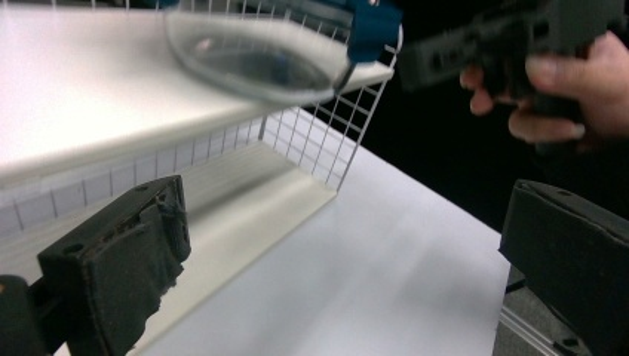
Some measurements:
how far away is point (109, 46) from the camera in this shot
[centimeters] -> about 20.0cm
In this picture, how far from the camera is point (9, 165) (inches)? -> about 4.2in
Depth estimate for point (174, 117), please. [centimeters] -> about 15.6cm
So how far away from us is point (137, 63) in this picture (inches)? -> about 7.6in
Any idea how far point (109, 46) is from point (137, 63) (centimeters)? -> about 2.7cm
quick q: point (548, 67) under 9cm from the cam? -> no
